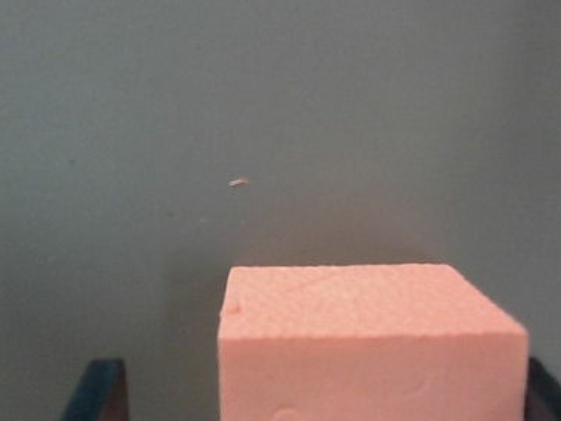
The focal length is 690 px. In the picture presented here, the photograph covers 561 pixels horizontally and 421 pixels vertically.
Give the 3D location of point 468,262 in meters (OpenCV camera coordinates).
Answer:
(0.051, 0.014, 0.189)

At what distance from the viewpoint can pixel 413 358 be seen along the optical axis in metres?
0.128

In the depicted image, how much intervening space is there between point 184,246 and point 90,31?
6.2cm

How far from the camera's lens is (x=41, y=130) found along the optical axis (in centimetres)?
18.1

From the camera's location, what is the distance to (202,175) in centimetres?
18.4

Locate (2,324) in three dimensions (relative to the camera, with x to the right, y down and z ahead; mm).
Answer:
(-77, 32, 188)

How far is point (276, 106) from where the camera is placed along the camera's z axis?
0.597 feet

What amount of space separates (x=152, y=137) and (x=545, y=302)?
11.6cm

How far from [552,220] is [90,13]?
13.4 centimetres

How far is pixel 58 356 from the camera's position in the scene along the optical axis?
0.623 feet

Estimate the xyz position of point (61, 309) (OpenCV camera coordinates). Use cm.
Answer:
(-6.0, 2.7, 18.8)

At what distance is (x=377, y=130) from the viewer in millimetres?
184

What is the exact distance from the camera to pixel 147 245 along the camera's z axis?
7.33 inches

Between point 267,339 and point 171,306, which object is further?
point 171,306

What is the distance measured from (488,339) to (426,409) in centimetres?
1.8

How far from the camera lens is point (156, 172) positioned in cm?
18.4

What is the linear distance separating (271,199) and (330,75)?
0.036 metres

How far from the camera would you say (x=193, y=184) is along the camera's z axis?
0.604 feet

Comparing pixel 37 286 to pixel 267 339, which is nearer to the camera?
pixel 267 339

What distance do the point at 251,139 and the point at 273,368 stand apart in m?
0.074

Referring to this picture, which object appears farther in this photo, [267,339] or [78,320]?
[78,320]
